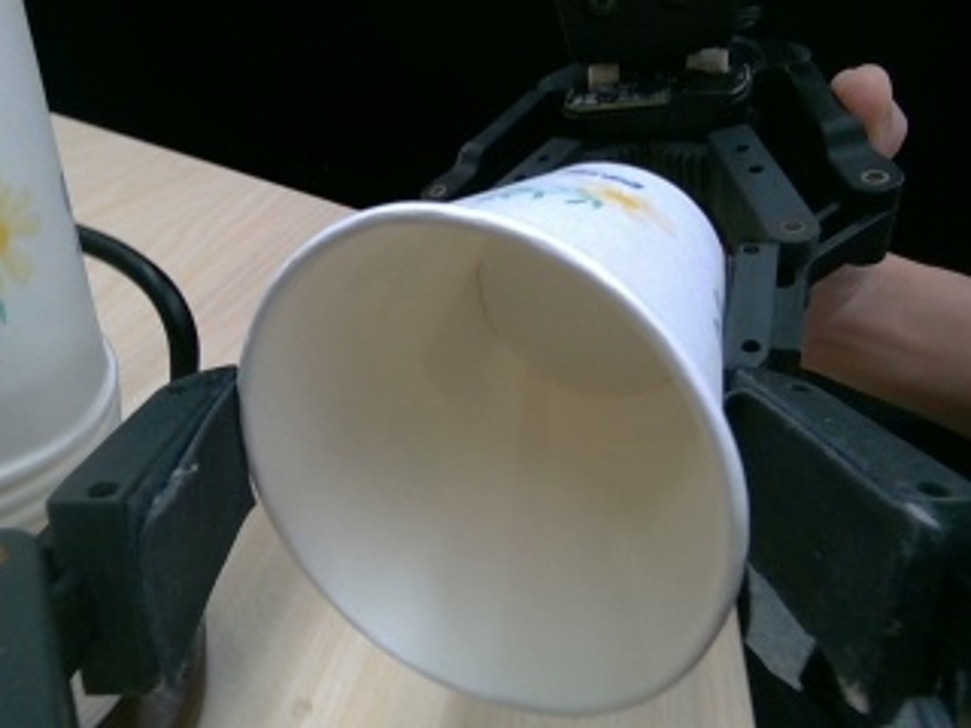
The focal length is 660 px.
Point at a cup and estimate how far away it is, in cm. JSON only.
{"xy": [496, 456], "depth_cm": 12.7}
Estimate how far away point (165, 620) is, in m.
0.07
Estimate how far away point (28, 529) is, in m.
0.12
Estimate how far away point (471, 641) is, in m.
0.10
